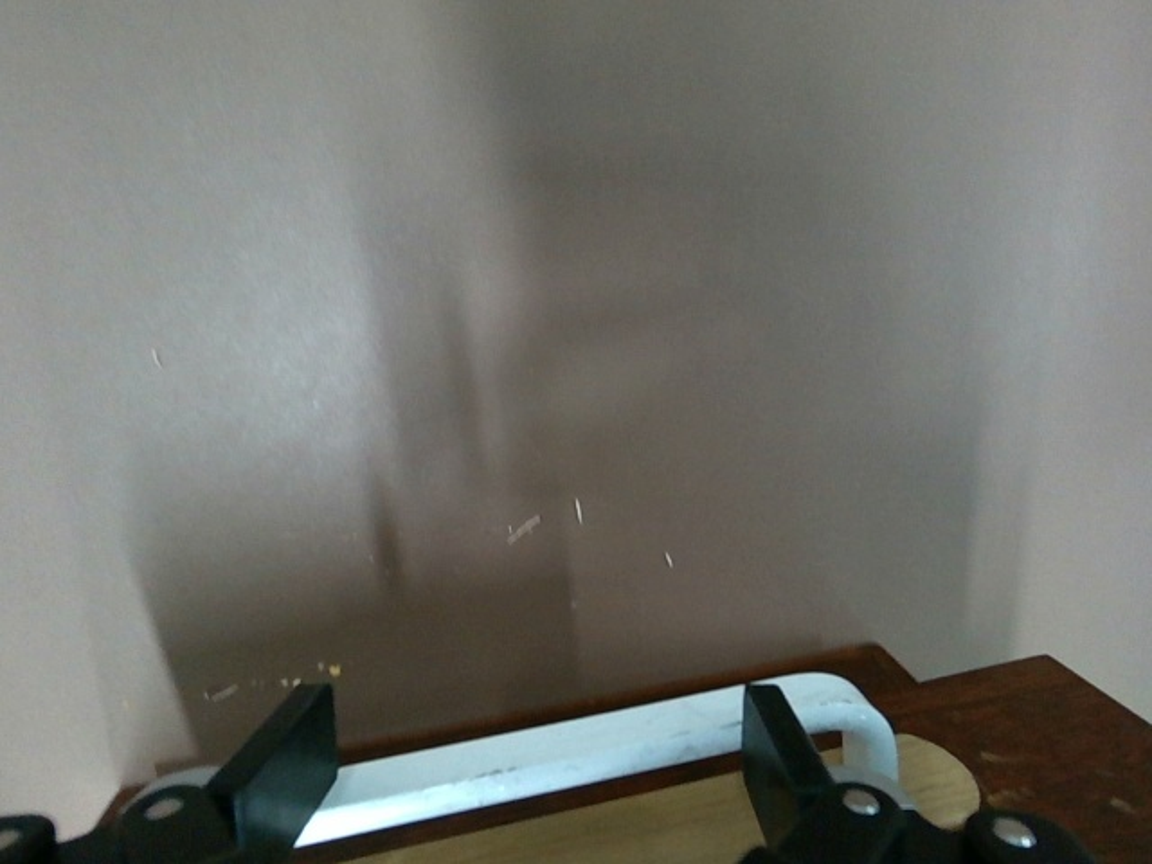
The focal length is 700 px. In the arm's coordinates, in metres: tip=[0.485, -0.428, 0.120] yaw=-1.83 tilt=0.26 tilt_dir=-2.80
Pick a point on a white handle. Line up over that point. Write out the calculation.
White handle: at (594, 753)
Where the gripper would land: (537, 703)
Gap right in the picture: about 0.011 m
Gap up in the picture: about -0.002 m
Picture right, in the arm's axes = (cos(yaw), sin(yaw)) = (cos(-1.83), sin(-1.83)) = (-0.256, -0.967)
Picture up, in the arm's axes = (-sin(yaw), cos(yaw)) = (0.967, -0.256)
Move = gap right * picture right + gap up * picture up = 0.011 * (-0.256, -0.967) + (-0.002) * (0.967, -0.256) = (-0.005, -0.010) m
Goal = tip + move = (0.485, -0.428) + (-0.005, -0.010) = (0.480, -0.438) m
Distance to move = sqrt((-0.005)^2 + (-0.010)^2) = 0.011 m
Lined up before moving (within 0.02 m)? 0.011 < 0.02, so yes
